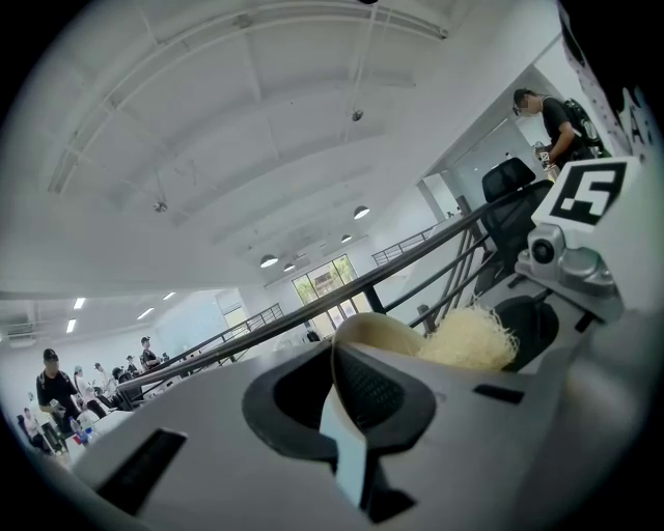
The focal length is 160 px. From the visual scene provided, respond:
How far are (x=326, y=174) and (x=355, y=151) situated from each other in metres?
1.030

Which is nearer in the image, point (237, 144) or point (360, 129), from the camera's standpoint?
point (237, 144)

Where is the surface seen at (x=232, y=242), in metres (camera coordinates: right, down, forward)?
(-3.274, -0.802, 4.732)

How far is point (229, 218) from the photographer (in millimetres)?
3797

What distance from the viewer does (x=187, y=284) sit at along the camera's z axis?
2860mm

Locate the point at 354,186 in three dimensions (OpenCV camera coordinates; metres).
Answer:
(0.819, -2.843, 5.198)

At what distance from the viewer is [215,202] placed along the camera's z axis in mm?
3045

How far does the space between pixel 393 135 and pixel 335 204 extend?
308.6 centimetres

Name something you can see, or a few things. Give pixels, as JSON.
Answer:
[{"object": "scrubber", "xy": [473, 338]}]

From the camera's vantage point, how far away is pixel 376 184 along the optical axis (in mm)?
5474

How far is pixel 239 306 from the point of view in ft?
17.281

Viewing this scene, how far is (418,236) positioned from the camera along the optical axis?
193.08 inches

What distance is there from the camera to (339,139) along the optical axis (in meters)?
3.106

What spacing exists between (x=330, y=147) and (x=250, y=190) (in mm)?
2175

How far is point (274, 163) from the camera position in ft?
9.832

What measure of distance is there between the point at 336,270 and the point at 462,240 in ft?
18.143

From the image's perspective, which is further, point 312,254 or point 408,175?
point 312,254

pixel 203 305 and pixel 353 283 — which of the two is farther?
pixel 203 305
